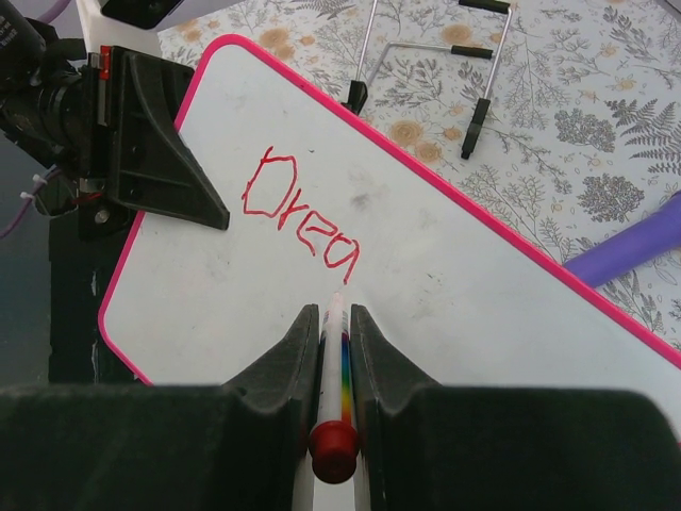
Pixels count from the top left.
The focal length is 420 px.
- I need the actual distance from the white marker @ [341, 351] to the whiteboard @ [459, 318], not the on-screen one. I need it in cm. Digits only.
= 12.7
- I need the actual distance from the point at [247, 124] to the point at [464, 198], not the on-screen one. I need it in cm. Digits only.
= 14.0
- I need the actual distance from the point at [387, 169] to the point at [203, 67], not the on-screen one. I need it in cm. Digits only.
= 13.8
- I need the actual distance from the point at [650, 166] to the point at [114, 381], not the on-screen one. I need it in cm. Digits only.
= 59.9
